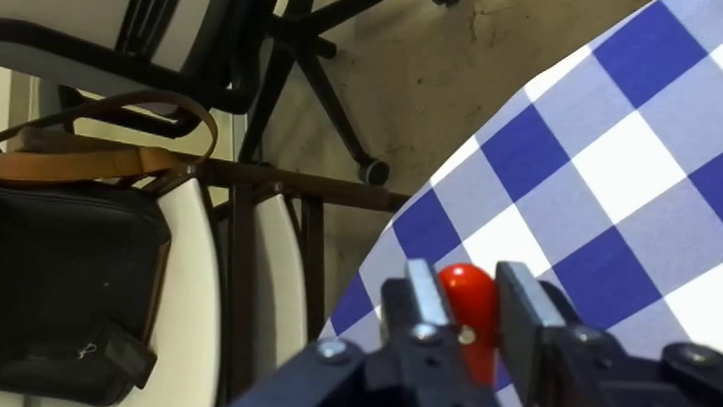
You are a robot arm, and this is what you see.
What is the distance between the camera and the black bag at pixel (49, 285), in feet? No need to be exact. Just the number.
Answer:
3
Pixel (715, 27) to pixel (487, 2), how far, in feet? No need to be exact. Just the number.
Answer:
4
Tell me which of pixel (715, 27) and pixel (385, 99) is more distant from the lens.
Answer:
pixel (385, 99)
